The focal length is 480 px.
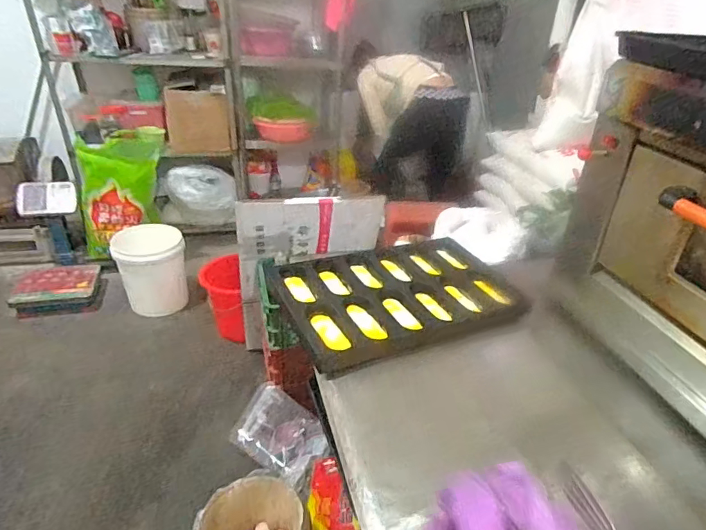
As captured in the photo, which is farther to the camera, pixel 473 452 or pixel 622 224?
pixel 622 224

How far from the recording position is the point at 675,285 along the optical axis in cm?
96.6

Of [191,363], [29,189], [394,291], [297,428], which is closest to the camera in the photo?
[394,291]

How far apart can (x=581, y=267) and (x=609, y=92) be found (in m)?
0.418

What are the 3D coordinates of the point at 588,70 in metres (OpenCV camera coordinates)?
(1.049, -0.855, 2.099)

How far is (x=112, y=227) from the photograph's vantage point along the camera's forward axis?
8.654ft

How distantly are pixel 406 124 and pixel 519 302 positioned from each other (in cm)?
175.5

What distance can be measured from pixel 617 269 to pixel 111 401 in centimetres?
181.5

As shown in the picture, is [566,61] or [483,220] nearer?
[483,220]

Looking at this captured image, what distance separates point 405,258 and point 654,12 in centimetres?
165.2

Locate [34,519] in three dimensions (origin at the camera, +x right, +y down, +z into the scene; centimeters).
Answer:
(-97.1, 78.5, 150.1)

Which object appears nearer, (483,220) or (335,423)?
(335,423)

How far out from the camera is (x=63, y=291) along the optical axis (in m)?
2.401

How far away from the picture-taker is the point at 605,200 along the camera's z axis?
113.0cm

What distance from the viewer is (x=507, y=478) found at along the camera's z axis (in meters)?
0.342

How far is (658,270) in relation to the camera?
0.998 m

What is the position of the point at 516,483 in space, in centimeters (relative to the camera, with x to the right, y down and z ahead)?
(12.3, 16.4, 33.7)

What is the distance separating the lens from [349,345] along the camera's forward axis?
106.5cm

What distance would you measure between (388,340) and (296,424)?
0.752 metres

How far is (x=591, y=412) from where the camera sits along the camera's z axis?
97.4 centimetres

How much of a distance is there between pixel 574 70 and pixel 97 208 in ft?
7.963

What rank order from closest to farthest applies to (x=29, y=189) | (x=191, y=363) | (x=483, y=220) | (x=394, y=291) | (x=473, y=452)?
(x=473, y=452) → (x=394, y=291) → (x=483, y=220) → (x=191, y=363) → (x=29, y=189)

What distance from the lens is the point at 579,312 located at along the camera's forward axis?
1.163 meters
